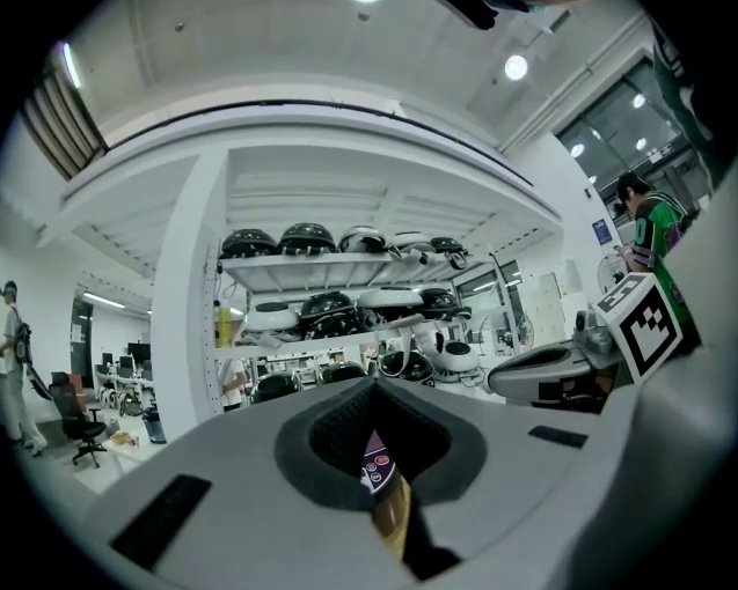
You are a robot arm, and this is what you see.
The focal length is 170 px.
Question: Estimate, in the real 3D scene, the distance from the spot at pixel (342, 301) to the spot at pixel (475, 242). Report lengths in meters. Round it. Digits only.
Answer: 3.29

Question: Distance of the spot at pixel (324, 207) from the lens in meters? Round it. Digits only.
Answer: 1.82

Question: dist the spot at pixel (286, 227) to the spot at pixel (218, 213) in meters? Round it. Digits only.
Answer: 1.31

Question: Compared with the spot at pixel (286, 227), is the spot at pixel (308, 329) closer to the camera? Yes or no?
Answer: Yes.

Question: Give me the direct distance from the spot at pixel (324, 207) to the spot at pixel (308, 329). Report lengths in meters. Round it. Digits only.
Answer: 1.54

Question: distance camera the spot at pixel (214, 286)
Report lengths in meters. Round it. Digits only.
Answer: 0.67

